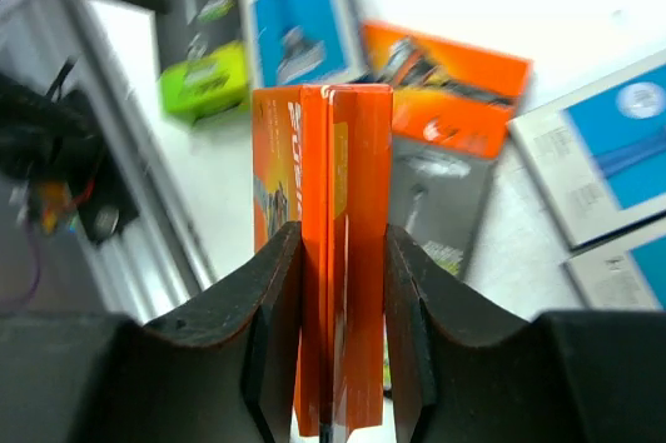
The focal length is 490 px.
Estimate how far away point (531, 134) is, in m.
0.393
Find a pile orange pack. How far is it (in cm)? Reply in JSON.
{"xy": [321, 137], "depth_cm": 11.9}
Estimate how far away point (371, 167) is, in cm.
12.9
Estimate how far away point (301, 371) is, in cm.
12.5
